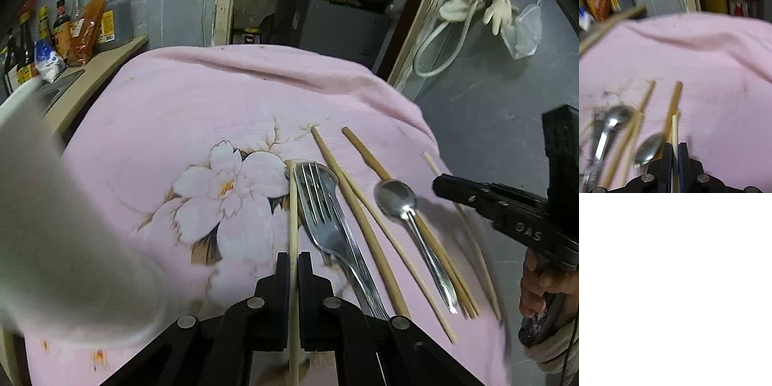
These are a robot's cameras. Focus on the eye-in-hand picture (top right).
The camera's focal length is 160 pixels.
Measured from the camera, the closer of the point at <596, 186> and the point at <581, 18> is the point at <596, 186>.
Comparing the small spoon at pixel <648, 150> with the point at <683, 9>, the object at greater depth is the point at <683, 9>.
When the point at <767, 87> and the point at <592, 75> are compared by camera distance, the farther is the point at <592, 75>.
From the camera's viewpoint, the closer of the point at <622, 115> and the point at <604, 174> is the point at <604, 174>.
